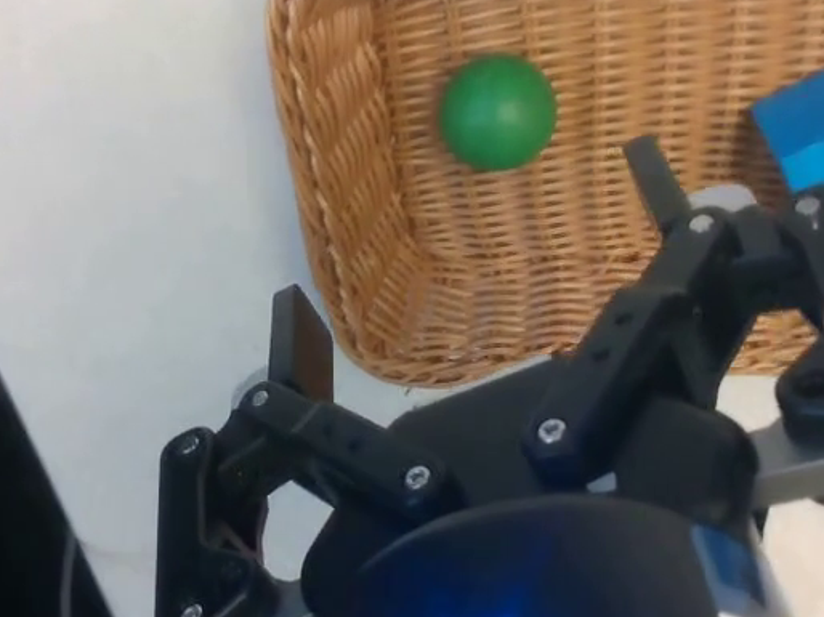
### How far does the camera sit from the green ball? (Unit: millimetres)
362 millimetres

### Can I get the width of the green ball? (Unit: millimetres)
44 millimetres

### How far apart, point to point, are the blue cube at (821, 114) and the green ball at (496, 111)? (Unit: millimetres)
113 millimetres

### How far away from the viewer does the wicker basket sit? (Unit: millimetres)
408 millimetres

